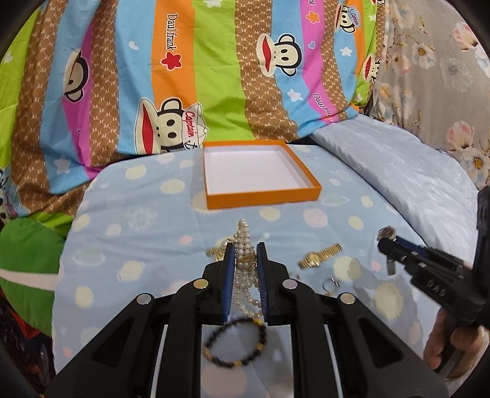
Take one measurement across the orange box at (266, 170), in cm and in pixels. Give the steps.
True size ~ 21.4 cm
Edges: (204, 176), (307, 167)
Size in pixels = sqrt((307 - 204)**2 + (176 - 167)**2) = 103 px
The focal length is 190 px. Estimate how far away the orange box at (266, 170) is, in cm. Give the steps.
Depth = focal length * true size / size in pixels = 190 * 21.4 / 103 = 39.5 cm
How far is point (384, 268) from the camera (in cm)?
22.4
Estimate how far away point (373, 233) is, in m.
0.28
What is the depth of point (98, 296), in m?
0.16
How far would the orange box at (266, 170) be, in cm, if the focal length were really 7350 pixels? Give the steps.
Depth = focal length * true size / size in pixels = 7350 * 21.4 / 103 = 1527.1 cm
